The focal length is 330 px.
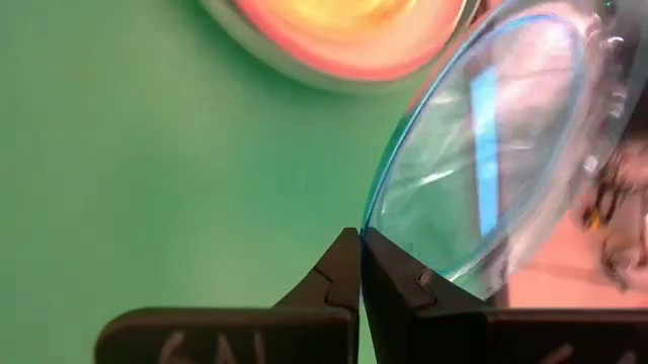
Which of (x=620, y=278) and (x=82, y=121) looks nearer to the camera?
(x=82, y=121)

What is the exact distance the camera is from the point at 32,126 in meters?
0.180

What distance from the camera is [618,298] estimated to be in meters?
2.418

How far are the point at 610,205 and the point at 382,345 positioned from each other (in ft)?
9.701

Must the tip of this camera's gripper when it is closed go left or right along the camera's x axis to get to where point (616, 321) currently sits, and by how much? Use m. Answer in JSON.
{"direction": "right", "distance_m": 0.021}

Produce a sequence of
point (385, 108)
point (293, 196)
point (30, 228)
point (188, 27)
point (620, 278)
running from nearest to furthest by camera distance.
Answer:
1. point (30, 228)
2. point (188, 27)
3. point (293, 196)
4. point (385, 108)
5. point (620, 278)

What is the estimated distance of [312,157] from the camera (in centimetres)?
25.7

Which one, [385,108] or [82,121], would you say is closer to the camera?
[82,121]

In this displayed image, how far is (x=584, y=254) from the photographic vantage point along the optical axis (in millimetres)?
2198

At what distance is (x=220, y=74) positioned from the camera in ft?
0.729

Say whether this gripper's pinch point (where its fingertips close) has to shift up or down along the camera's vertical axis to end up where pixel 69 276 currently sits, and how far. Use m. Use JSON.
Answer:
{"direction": "down", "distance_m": 0.036}

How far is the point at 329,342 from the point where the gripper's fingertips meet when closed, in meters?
0.074

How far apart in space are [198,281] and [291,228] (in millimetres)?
74

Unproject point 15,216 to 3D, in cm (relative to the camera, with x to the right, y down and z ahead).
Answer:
(-17.0, 1.8, 17.9)

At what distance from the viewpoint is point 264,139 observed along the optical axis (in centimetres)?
24.0

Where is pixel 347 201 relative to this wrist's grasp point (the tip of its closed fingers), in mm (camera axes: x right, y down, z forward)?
(9, -4, 165)

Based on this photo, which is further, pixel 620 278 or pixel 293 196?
pixel 620 278

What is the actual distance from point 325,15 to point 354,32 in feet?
0.076

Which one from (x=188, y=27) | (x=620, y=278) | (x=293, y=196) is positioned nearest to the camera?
(x=188, y=27)

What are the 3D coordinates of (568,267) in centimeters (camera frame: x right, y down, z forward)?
(158.6, 53.9, 211.9)

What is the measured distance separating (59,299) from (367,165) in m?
0.227

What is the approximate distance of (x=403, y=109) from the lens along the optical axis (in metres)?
0.293

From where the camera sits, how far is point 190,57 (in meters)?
0.213

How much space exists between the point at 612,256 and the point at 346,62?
9.816 feet

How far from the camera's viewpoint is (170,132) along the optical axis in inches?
8.31

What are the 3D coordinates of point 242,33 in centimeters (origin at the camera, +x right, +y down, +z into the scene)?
(-4.9, -9.1, 19.7)

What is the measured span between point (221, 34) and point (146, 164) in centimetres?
9.9
